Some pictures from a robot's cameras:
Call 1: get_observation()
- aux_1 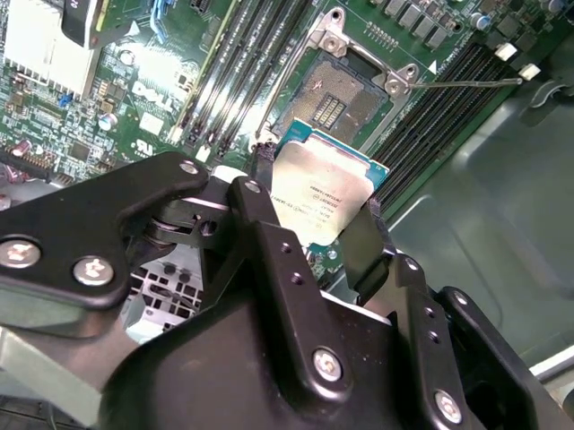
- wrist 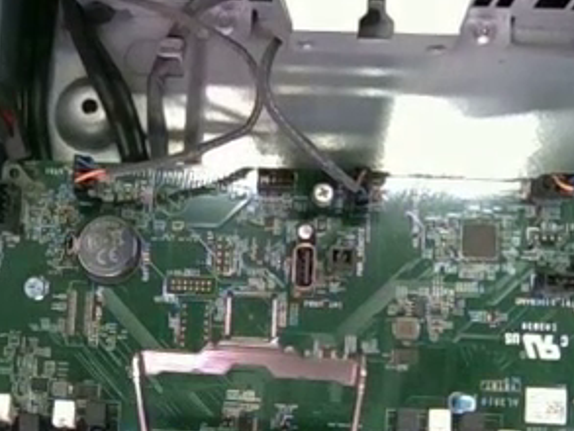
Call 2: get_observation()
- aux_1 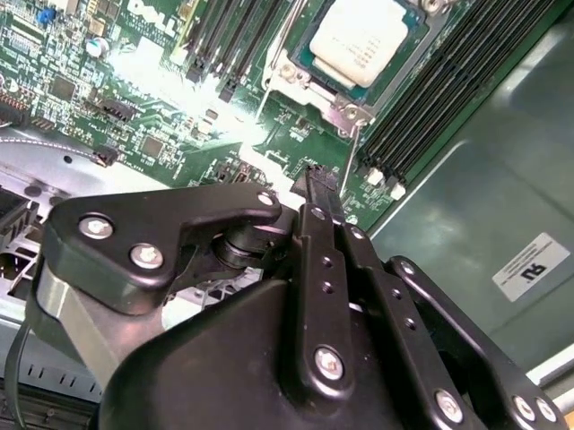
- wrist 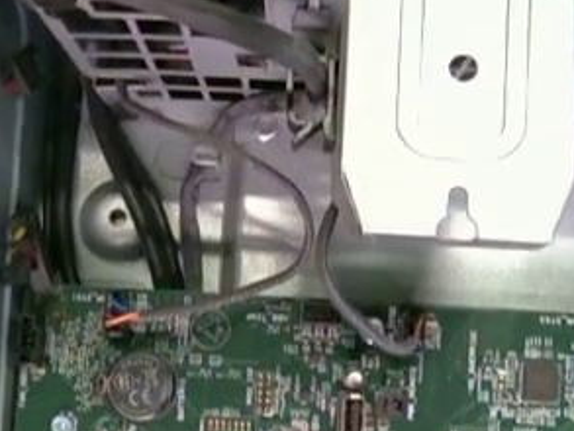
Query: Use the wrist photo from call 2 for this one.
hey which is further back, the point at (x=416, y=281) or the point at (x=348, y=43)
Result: point at (x=416, y=281)
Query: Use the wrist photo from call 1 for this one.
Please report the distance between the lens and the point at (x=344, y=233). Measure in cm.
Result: 26.1
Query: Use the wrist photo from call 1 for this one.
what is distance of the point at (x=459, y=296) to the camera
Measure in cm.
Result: 25.6
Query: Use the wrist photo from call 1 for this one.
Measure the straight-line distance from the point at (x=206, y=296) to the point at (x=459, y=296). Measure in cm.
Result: 8.3
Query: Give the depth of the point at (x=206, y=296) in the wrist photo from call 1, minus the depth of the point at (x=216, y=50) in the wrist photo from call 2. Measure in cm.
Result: 4.1
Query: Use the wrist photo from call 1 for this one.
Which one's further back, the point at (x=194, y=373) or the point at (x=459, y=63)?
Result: point at (x=459, y=63)
